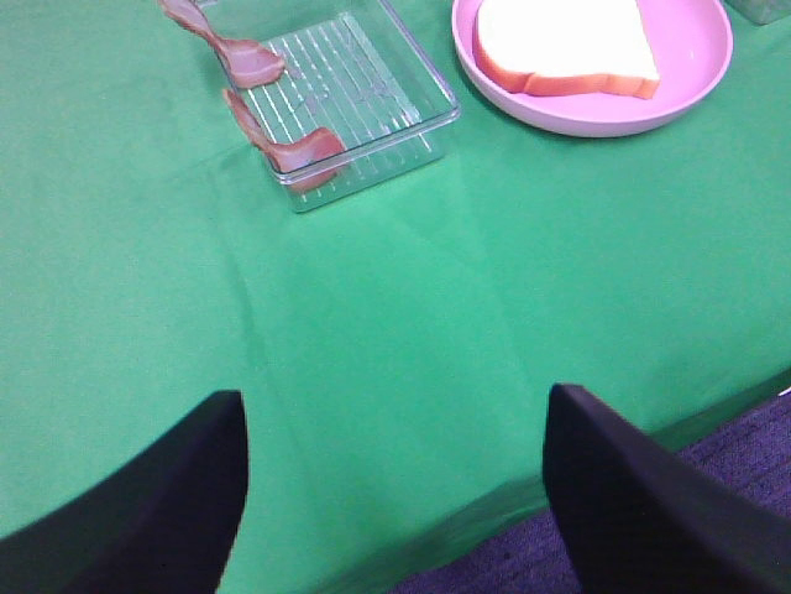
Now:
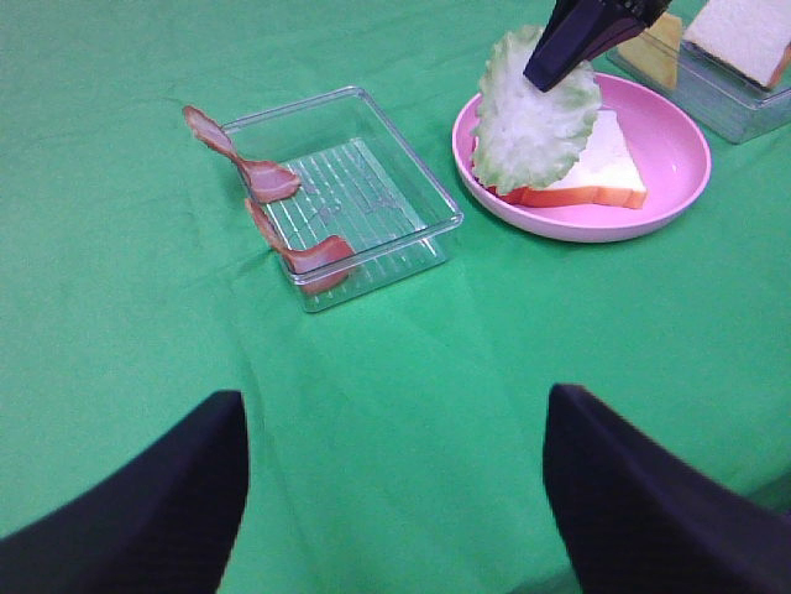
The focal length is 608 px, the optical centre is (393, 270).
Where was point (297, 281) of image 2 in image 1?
[283, 181]
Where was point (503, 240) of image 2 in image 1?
[503, 134]
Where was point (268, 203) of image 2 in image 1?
[250, 89]
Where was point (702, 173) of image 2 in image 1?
[722, 59]
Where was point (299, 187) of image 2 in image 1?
[283, 70]
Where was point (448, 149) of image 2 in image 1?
[447, 26]
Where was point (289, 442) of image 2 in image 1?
[280, 346]
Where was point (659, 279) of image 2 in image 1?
[665, 177]
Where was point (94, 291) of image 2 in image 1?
[68, 186]
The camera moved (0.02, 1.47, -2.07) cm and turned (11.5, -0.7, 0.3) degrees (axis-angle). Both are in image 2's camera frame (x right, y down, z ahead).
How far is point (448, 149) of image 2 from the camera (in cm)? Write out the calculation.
Match in image 1: (447, 26)
Lens distortion: small
Without the rotation = (447, 26) rotated by (-11.5, 0.7, -0.3) degrees = (450, 158)
Parallax in y = 158 - 149 = 9 px, too small to triangulate
Depth ≈ 56.3 cm
